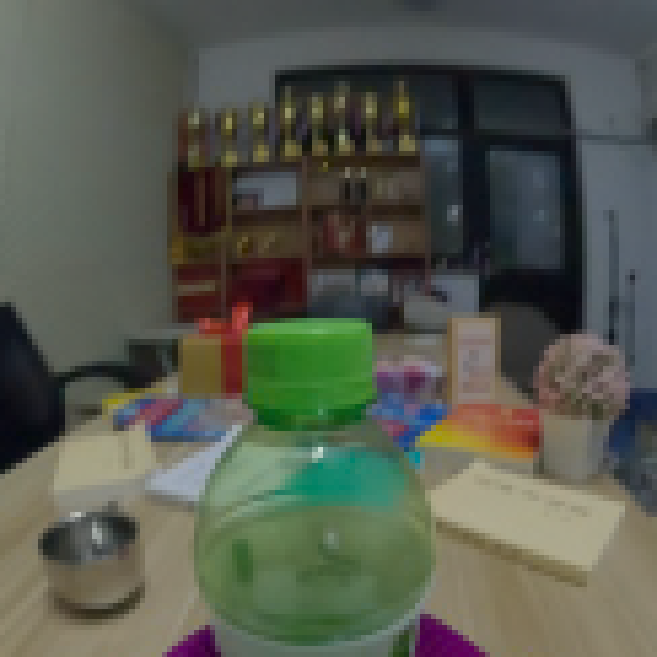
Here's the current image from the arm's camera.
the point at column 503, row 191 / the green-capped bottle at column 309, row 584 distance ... 366 centimetres
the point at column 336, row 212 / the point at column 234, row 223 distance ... 74 centimetres
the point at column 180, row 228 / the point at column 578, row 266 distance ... 296 centimetres
